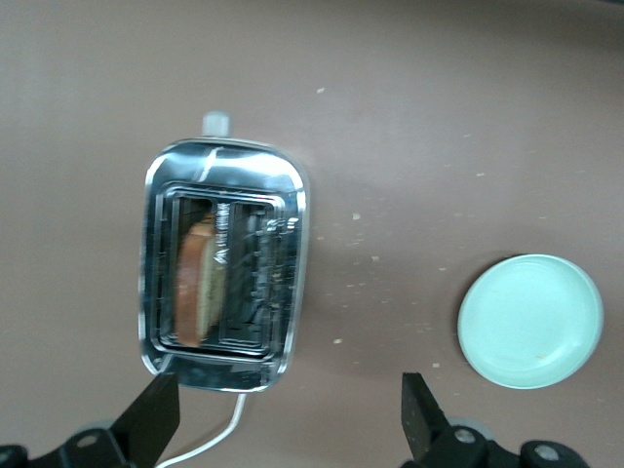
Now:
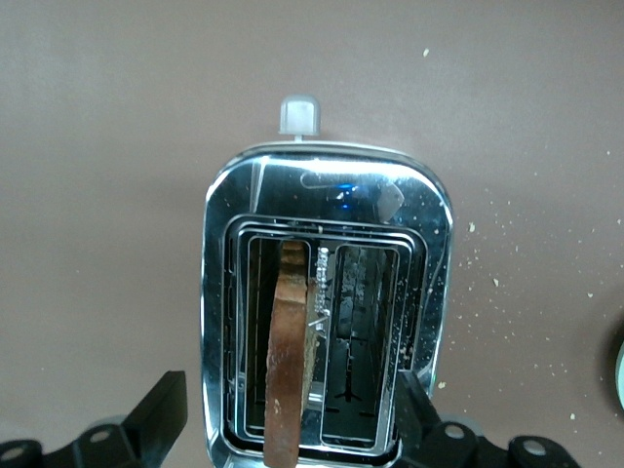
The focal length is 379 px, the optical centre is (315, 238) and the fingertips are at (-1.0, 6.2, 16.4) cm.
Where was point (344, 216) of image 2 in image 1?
[236, 184]
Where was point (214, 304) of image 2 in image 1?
[150, 240]
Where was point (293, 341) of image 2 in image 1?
[195, 252]
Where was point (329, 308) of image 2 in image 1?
[228, 245]
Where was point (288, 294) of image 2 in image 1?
[197, 231]
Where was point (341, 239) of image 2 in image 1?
[236, 198]
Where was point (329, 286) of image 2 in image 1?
[227, 228]
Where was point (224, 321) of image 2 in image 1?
[157, 254]
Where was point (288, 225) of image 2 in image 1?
[203, 189]
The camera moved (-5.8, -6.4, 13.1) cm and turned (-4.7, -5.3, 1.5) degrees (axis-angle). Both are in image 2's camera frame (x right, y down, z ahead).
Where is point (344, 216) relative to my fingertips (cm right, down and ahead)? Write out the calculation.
In image 1: (236, 184)
Lens distortion: small
Corrected for the turn = (236, 184) rotated by (4.7, 5.3, -1.5) degrees = (269, 155)
Disparity in x = 269 - 344 = -75 px
Pixels from centre = 269 - 315 = -46 px
Depth = (focal length * move right - pixels from centre * move ahead) / disparity = (379 * (-5.8) - (-46) * 13.1) / (-75) = (-2198.2 - (-602.6)) / (-75) = -1595.6 / (-75) = 21.3 cm
Right of the camera = (x - centre x) * depth / focal length = (344 - 315) * 21.3 / 379 = 1.6 cm
Down from the camera = (y - centre y) * depth / focal length = (216 - 238) * 21.3 / 379 = -1.2 cm
From the fingertips = (right, down, depth) - fingertips = (1.6, -1.2, 21.3) - (-1.0, 6.2, 16.4) = (2.6, -7.4, 4.9) cm
Between the fingers? no
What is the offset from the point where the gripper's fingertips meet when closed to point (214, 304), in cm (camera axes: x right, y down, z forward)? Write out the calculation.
In image 1: (150, 240)
Lens distortion: small
Corrected for the turn = (150, 240) rotated by (4.7, 5.3, -1.5) degrees = (190, 213)
Disparity in y = 213 - 304 = -91 px
Pixels from centre = 213 - 238 = -25 px
Depth = (focal length * move down - pixels from centre * move ahead) / disparity = (379 * (-6.4) - (-25) * 13.1) / (-91) = (-2425.6 - (-327.5)) / (-91) = -2098.1 / (-91) = 23.1 cm
Right of the camera = (x - centre x) * depth / focal length = (214 - 315) * 23.1 / 379 = -6.2 cm
Down from the camera = (y - centre y) * depth / focal length = (304 - 238) * 23.1 / 379 = 4.0 cm
From the fingertips = (right, down, depth) - fingertips = (-6.2, 4.0, 23.1) - (-1.0, 6.2, 16.4) = (-5.2, -2.2, 6.7) cm
Between the fingers? no
